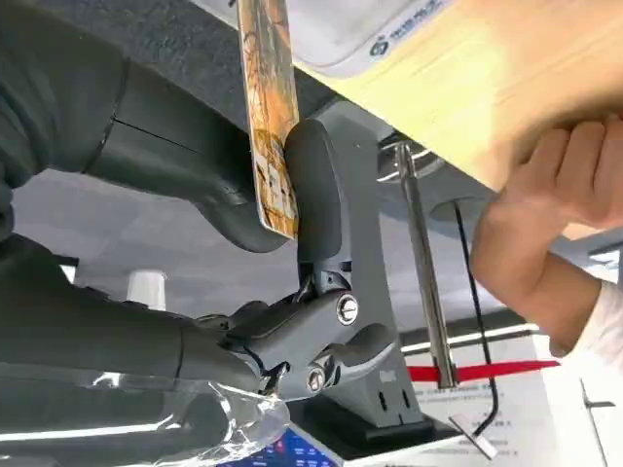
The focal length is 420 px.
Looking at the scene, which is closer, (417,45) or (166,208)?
(417,45)

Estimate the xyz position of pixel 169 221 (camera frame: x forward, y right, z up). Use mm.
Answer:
(2172, -733, 63)

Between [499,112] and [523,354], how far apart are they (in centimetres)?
557.8

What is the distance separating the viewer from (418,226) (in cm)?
161.2

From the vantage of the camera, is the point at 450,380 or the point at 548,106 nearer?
the point at 548,106

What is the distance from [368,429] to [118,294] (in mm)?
2647

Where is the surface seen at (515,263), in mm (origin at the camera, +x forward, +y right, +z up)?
(481, 232, -34)

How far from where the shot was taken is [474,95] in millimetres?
277

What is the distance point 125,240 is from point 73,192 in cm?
53.6

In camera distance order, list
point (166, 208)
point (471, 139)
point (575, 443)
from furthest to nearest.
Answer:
point (575, 443) > point (166, 208) > point (471, 139)

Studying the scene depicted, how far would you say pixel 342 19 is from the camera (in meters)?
0.18

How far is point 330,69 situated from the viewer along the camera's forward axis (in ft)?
0.67

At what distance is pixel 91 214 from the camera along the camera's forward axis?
203.8cm

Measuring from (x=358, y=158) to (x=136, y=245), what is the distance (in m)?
1.56

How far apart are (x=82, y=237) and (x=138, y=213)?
430 mm

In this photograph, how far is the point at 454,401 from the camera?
17.841 ft

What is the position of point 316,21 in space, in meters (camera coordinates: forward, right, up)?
(0.177, 0.002, 0.089)

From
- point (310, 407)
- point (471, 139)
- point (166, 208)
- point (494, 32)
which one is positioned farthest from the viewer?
point (166, 208)

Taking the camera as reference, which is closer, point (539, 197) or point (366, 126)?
point (539, 197)

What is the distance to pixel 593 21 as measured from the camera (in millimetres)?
232

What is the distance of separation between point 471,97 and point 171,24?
3.426ft

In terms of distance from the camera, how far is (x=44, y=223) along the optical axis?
6.737ft

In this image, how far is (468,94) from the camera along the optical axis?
0.908ft
